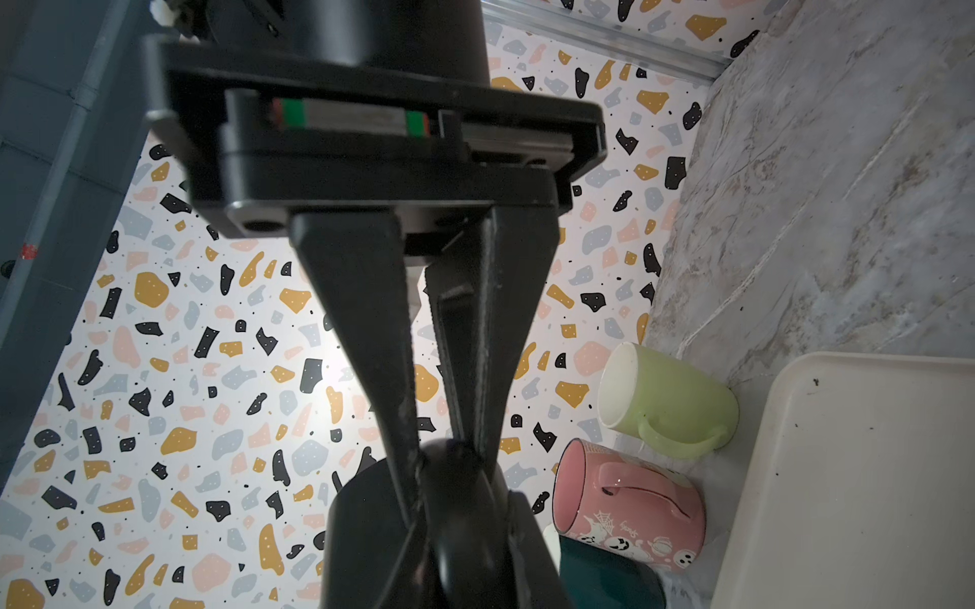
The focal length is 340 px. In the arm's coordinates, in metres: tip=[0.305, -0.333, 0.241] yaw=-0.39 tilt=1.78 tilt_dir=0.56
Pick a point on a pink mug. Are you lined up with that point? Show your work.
Pink mug: at (627, 506)
Spot straight below the gripper: (478, 518)
Offset right in the picture: about -0.013 m (measured in the arm's xy plane; from this camera angle, the point appears right of the landing spot)
Offset up in the picture: about 0.222 m
Picture right, in the arm's axes = (cos(yaw), sin(yaw)) = (cos(-0.39), sin(-0.39)) = (0.925, -0.380)
Picture up, in the arm's axes = (-sin(yaw), cos(yaw)) = (0.380, 0.925)
Move = offset right * picture right + offset up * picture up = -0.013 * (0.925, -0.380) + 0.222 * (0.380, 0.925) = (0.072, 0.210) m
Target = tip + move = (0.305, -0.333) + (0.072, 0.210) = (0.377, -0.123) m
Length of the move = sqrt(0.072^2 + 0.210^2) = 0.222 m
Lined up (within 0.02 m)? 0.222 >= 0.02, so no
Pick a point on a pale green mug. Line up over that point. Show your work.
Pale green mug: at (661, 402)
Spot straight below the gripper: (478, 518)
Offset right in the picture: about 0.075 m
Offset up in the picture: about 0.199 m
Picture right, in the arm's axes = (cos(yaw), sin(yaw)) = (cos(-0.39), sin(-0.39)) = (0.925, -0.380)
Picture up, in the arm's axes = (-sin(yaw), cos(yaw)) = (0.380, 0.925)
Move = offset right * picture right + offset up * picture up = 0.075 * (0.925, -0.380) + 0.199 * (0.380, 0.925) = (0.145, 0.156) m
Target = tip + move = (0.305, -0.333) + (0.145, 0.156) = (0.450, -0.177) m
Length of the move = sqrt(0.145^2 + 0.156^2) = 0.213 m
Already lined up (within 0.02 m)? 0.213 >= 0.02, so no
